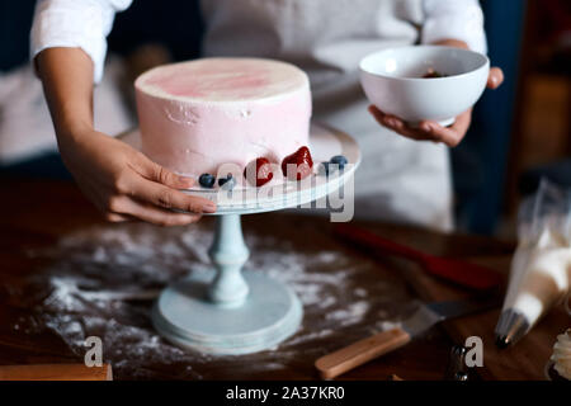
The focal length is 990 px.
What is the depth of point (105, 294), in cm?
113.0
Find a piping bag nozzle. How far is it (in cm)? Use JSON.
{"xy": [510, 327], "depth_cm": 98.9}
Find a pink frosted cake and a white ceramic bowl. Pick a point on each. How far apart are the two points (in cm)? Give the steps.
Pink frosted cake: pixel (222, 113), depth ≈ 96.7 cm
White ceramic bowl: pixel (419, 91), depth ≈ 97.4 cm
Gap in the image plane ≈ 19.4 cm
Depth gap = 97.4 - 96.7 = 0.7 cm
Straight-line distance = √(gap in the image plane² + depth gap²) = √(19.4² + 0.7²) = 19.4 cm
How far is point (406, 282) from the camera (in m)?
1.160
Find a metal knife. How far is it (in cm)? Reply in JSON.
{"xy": [400, 334], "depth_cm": 102.0}
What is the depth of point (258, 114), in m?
0.976
